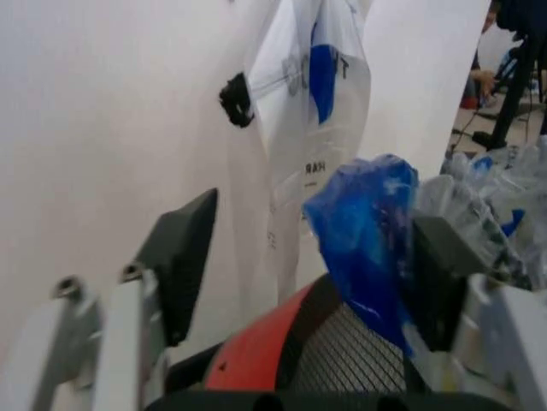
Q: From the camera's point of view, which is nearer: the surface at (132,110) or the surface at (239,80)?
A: The surface at (132,110)
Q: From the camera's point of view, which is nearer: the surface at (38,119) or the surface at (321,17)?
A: The surface at (38,119)
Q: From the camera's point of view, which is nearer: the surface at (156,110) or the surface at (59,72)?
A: The surface at (59,72)
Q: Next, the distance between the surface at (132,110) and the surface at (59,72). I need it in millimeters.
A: 71 mm
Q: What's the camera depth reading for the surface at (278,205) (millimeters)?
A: 350 mm
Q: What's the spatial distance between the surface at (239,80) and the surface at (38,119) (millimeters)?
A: 227 mm
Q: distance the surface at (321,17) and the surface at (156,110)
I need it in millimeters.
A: 221 mm
